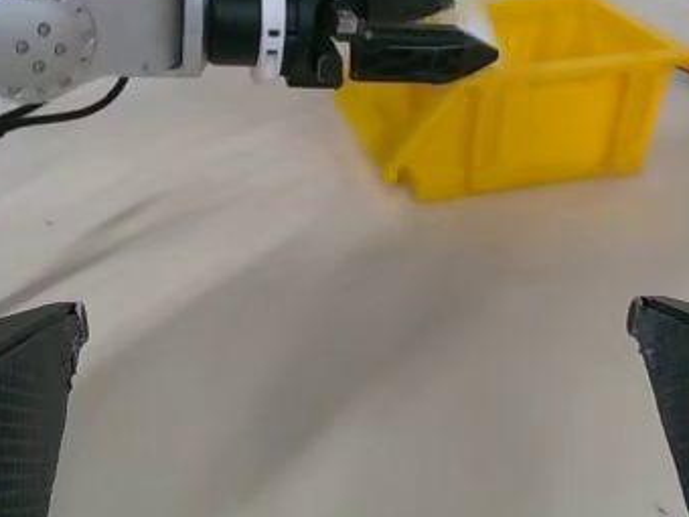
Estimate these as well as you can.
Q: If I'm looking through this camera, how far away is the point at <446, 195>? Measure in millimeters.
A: Approximately 473 millimeters.
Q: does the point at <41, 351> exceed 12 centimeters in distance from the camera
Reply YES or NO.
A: NO.
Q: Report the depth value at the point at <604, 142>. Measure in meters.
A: Approximately 0.479 meters.
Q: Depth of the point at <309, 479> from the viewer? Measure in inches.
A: Approximately 12.1 inches.
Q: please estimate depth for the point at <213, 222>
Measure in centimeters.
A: Approximately 46.1 centimeters.
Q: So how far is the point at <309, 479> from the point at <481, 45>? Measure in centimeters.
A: Approximately 23.2 centimeters.
